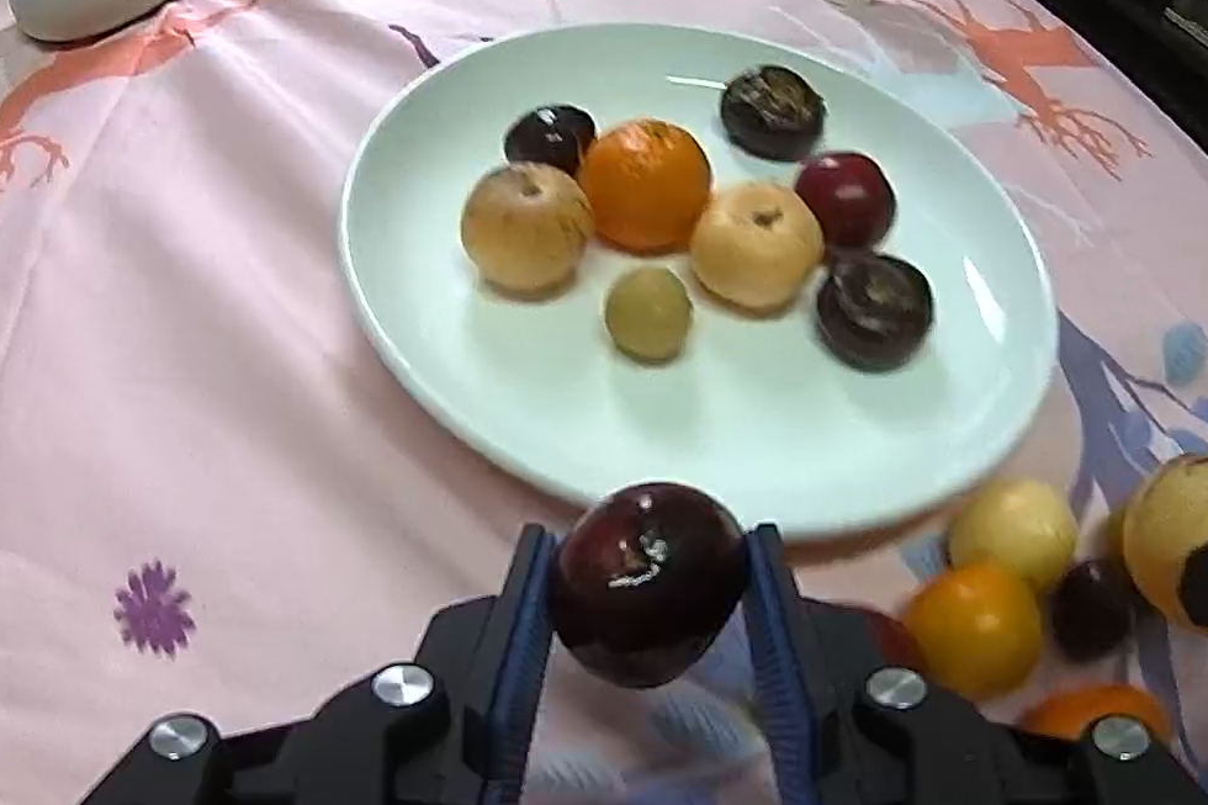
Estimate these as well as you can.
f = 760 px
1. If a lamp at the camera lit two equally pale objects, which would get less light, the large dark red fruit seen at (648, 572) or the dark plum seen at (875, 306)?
the dark plum
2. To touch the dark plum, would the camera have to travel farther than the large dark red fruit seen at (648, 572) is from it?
yes
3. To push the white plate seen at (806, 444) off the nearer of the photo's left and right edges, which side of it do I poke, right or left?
left
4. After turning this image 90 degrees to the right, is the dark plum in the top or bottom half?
bottom
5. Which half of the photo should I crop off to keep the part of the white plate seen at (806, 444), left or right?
left
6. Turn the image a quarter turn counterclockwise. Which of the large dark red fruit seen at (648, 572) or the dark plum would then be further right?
the large dark red fruit
